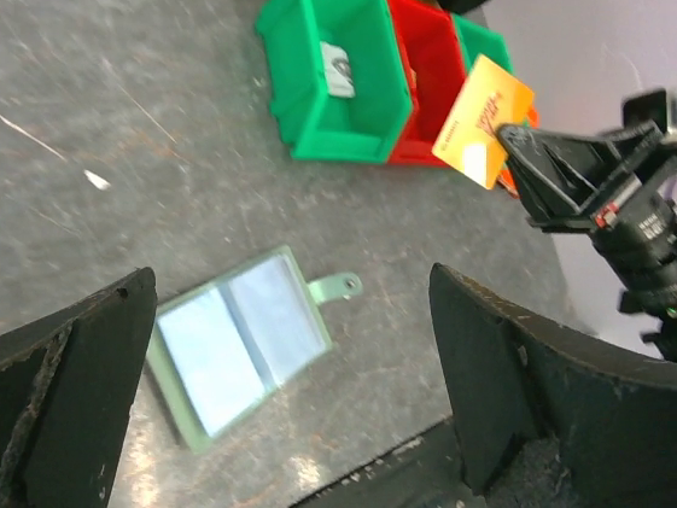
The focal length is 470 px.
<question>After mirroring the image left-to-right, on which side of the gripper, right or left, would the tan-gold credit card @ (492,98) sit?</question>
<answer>left</answer>
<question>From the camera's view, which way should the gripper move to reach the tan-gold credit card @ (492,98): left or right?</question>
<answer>right</answer>
